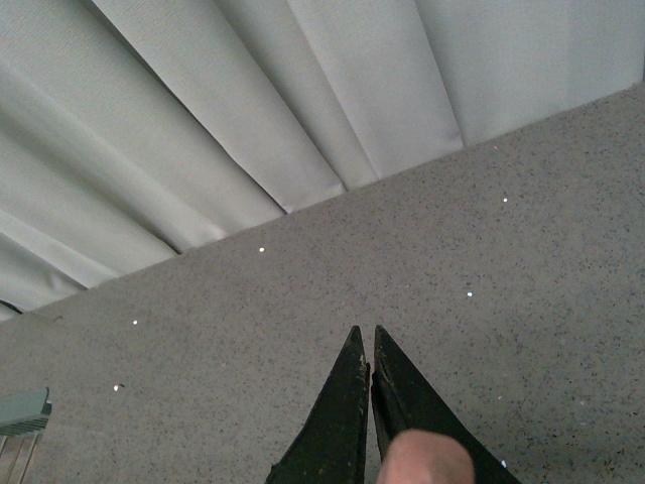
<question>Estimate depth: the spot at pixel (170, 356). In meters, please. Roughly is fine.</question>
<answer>0.47 m</answer>
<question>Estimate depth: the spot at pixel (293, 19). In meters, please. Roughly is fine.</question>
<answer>0.32 m</answer>
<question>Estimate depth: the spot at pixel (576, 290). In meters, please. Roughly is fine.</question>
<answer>0.30 m</answer>
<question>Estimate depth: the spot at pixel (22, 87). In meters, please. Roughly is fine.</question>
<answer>0.35 m</answer>
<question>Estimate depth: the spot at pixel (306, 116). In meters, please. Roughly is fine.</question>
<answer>0.41 m</answer>
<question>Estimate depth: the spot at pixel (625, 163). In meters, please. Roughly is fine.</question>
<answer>0.33 m</answer>
